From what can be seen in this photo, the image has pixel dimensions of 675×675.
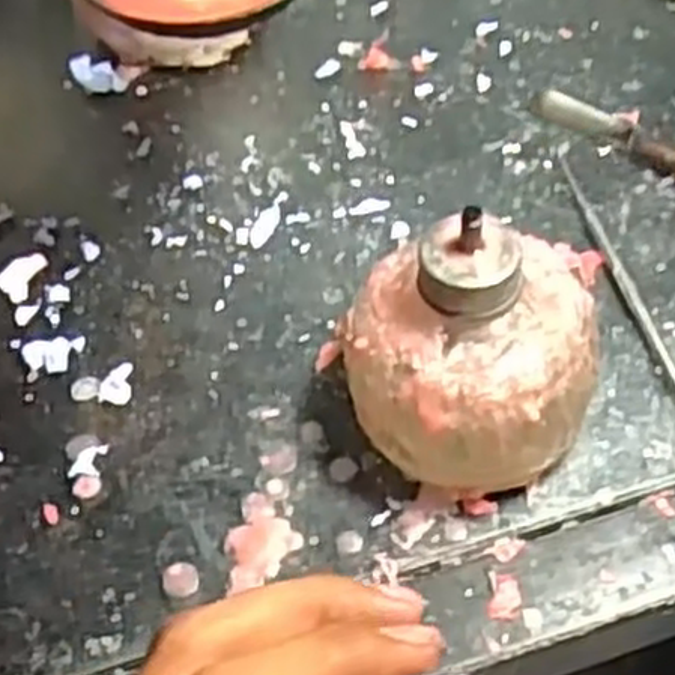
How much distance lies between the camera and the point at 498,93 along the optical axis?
437 mm

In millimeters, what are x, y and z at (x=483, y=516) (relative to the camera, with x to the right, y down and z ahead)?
(45, 55, 327)

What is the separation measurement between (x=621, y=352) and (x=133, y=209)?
0.187 metres

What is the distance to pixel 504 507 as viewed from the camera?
1.077 ft

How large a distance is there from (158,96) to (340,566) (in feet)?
0.725

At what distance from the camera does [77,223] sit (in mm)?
412

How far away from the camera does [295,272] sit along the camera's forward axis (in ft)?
1.282

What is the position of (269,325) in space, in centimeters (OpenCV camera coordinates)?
(-2.3, -0.4, 37.8)

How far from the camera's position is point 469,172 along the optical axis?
1.356 ft

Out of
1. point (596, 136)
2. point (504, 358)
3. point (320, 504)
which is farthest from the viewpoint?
point (596, 136)

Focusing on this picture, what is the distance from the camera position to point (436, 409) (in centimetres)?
30.1

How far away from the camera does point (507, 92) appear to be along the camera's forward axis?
437 mm

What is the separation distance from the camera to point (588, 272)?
1.236 ft

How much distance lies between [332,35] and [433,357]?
0.688 ft

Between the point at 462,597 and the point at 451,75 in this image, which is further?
the point at 451,75

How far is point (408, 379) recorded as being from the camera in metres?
0.303

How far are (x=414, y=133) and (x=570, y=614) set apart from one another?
0.667ft

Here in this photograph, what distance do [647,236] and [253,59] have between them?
18.1 cm

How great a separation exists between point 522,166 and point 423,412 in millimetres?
147

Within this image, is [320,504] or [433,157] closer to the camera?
[320,504]

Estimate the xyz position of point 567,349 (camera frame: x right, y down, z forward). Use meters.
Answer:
(0.066, 0.003, 0.304)

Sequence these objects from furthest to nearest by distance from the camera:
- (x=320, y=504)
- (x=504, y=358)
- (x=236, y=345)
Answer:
(x=236, y=345) → (x=320, y=504) → (x=504, y=358)

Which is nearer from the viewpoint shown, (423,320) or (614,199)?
(423,320)
